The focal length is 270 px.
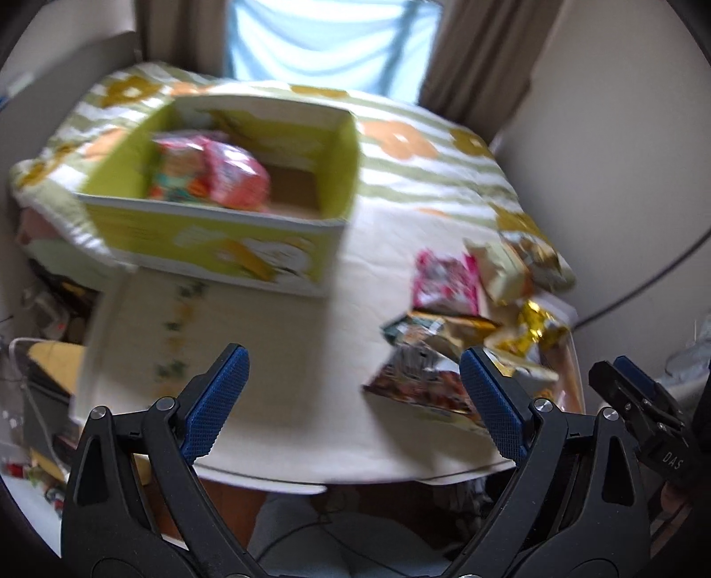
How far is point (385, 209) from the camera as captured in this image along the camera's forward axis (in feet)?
1.378

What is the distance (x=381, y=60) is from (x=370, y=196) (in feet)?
3.482

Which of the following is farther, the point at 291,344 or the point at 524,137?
the point at 524,137

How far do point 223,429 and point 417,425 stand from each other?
7.83 inches

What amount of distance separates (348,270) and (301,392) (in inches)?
6.22

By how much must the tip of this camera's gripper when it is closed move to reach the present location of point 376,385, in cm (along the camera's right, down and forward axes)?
(2.2, 7.7, 12.9)

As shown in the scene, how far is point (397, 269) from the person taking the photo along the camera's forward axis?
0.362 metres

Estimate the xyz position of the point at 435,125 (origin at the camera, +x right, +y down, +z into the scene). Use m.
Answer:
(0.367, -0.677, 1.078)

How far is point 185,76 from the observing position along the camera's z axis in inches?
35.33

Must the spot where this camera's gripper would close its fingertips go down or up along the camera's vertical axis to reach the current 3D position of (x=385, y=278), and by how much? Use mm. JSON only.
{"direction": "up", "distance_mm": 29}

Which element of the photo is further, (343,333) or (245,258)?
(343,333)

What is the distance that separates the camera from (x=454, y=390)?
0.206 meters

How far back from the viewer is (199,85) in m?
0.927

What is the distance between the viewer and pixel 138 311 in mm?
243

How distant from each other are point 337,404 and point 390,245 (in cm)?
22.4

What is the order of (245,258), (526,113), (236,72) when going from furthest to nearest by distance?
(236,72)
(526,113)
(245,258)

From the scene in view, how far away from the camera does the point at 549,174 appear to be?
0.899 m

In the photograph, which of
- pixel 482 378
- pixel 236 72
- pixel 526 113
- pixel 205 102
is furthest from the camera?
pixel 236 72

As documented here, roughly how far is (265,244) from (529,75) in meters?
1.552

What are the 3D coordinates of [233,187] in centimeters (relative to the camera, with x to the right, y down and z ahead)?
(-14.2, -10.1, 28.8)

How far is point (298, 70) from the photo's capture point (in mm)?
1177

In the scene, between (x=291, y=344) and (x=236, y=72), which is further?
(x=236, y=72)

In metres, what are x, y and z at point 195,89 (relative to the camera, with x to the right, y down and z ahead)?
(-0.733, -0.852, 0.887)

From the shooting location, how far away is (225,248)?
0.228 metres

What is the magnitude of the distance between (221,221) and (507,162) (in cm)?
145.8

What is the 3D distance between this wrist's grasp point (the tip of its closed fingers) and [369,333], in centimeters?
17.9

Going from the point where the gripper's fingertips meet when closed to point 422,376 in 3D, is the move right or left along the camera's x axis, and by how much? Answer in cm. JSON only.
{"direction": "right", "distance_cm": 6.0}
